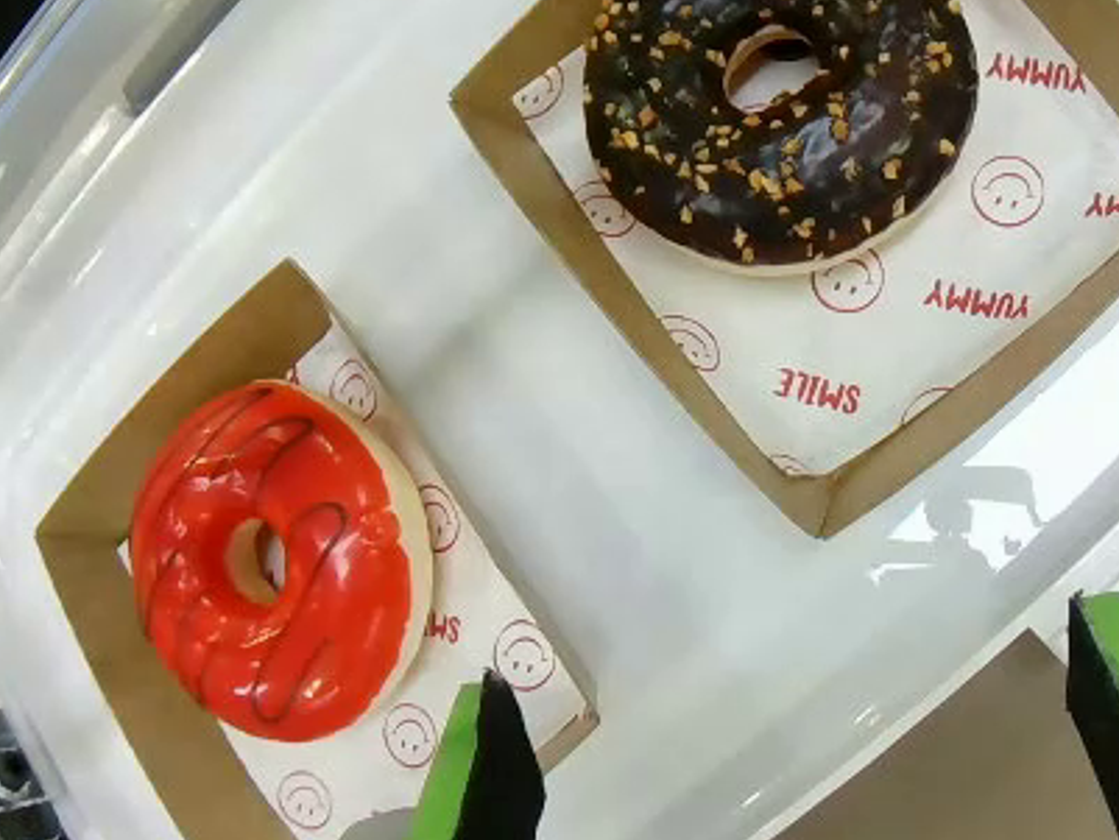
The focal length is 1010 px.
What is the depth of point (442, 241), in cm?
26.7
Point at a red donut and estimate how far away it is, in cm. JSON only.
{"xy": [291, 662], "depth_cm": 23.4}
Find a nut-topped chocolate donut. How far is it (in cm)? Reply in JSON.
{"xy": [799, 180], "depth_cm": 21.5}
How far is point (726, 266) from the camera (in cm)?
23.1
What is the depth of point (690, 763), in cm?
23.3
